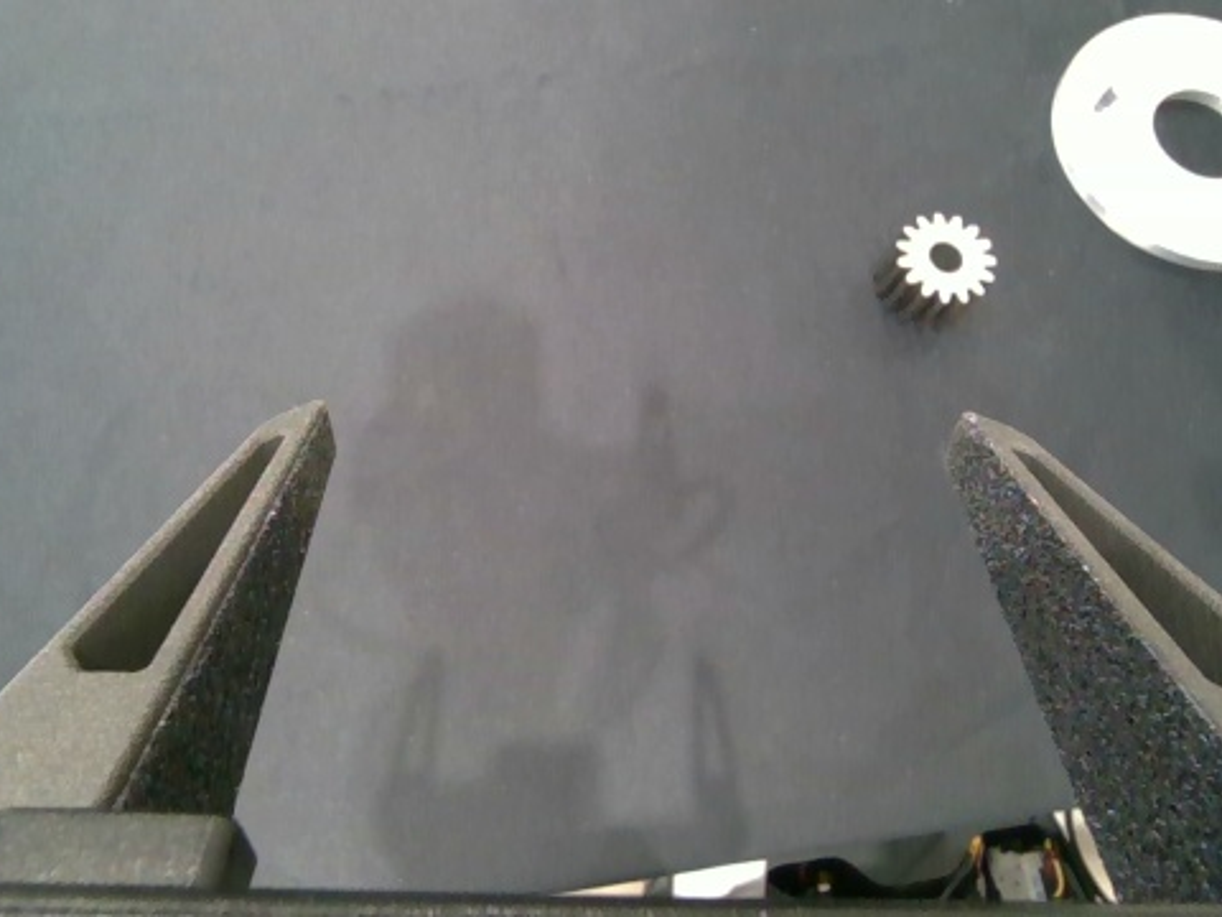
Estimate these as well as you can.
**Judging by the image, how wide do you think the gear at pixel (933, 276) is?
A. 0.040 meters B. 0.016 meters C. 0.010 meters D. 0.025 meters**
A

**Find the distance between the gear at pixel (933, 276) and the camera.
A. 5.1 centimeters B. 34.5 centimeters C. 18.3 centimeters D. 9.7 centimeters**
B

